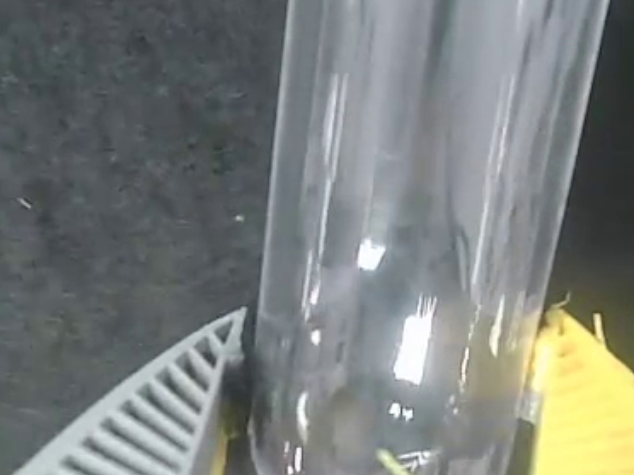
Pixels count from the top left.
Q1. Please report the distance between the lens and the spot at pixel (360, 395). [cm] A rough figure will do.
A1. 11 cm from the camera.

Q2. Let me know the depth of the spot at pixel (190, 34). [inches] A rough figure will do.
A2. 6 in.

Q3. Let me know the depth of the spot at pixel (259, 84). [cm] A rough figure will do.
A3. 15 cm from the camera.

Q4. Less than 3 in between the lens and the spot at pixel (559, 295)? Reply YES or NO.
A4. NO

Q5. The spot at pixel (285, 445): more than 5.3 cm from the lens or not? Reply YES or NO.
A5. YES

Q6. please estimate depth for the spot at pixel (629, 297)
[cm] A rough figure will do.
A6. Somewhere near 15 cm.

